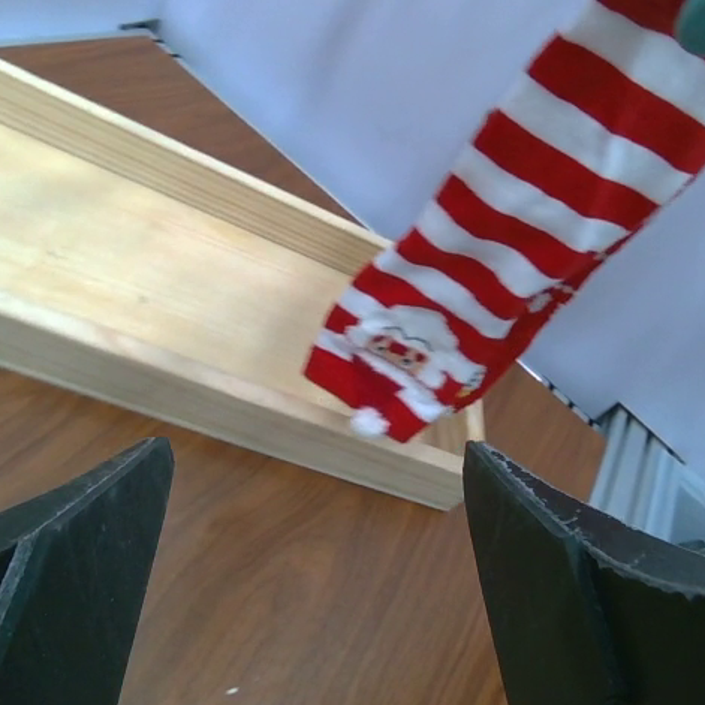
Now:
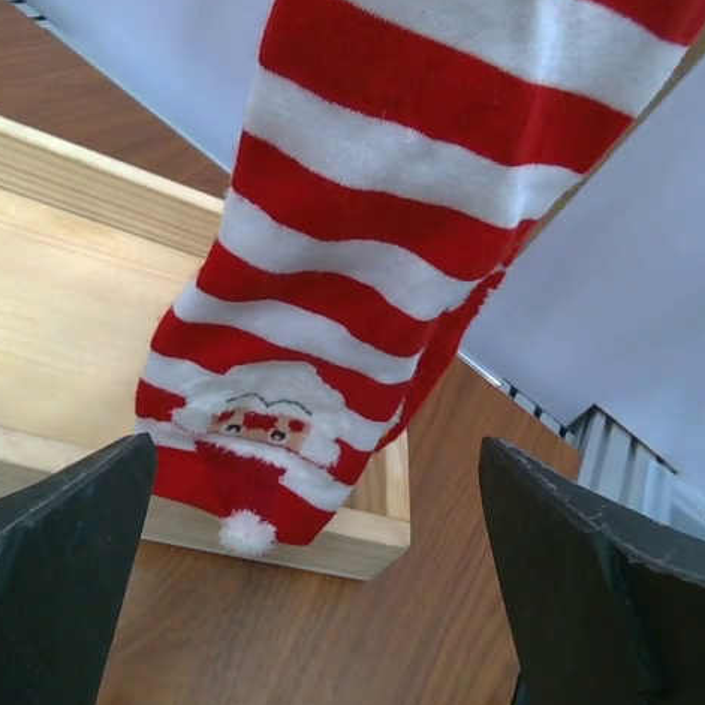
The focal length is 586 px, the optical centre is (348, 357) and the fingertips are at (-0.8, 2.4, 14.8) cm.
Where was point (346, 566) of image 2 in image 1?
[432, 496]
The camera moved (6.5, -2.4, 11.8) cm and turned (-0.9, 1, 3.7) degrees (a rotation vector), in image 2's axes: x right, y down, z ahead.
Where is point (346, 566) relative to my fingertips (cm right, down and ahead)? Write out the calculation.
Match in image 1: (432, 496)
Lens distortion: small
Without the rotation = (432, 496) rotated by (0.9, -1, -3.7) degrees = (430, 481)
Shift in y = 481 − 566 = -85 px
Pixels from centre = 481 − 357 = 124 px
Depth = (focal length × move down − pixels from centre × move ahead) ÷ shift = (586 × (-2.4) − 124 × 11.8) ÷ (-85) = (-1406.4 − 1463.2) ÷ (-85) = -2869.6 ÷ (-85) = 33.8 cm
Right of the camera = (x − centre x) × depth ÷ focal length = (346 − 348) × 33.8 ÷ 586 = -0.1 cm
Down from the camera = (y − centre y) × depth ÷ focal length = (566 − 357) × 33.8 ÷ 586 = 12.1 cm
From the fingertips = (right, down, depth) − fingertips = (-0.1, 12.1, 33.8) − (-0.8, 2.4, 14.8) = (0.7, 9.7, 19.0) cm
If I closed now, would that point be between the fingertips? no
